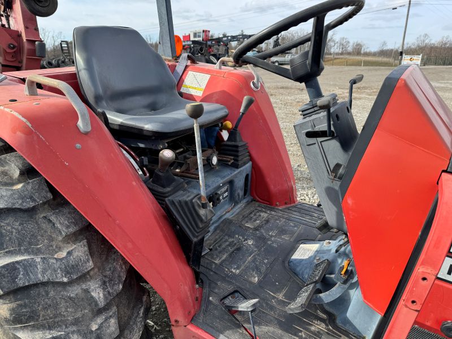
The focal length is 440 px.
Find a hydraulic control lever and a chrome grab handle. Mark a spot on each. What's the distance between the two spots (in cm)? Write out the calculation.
Hydraulic control lever: pixel (196, 114), depth ≈ 117.6 cm
Chrome grab handle: pixel (66, 92), depth ≈ 111.9 cm
Gap across the image ≈ 32.7 cm
Depth gap = 117.6 - 111.9 = 5.7 cm
Distance = √(gap across the image² + depth gap²) = √(32.7² + 5.7²) = 33.2 cm
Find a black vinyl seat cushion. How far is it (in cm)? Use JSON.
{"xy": [133, 83], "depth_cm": 180.0}
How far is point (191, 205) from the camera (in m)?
1.295
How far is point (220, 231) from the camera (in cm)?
169.6
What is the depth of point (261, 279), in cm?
144.2
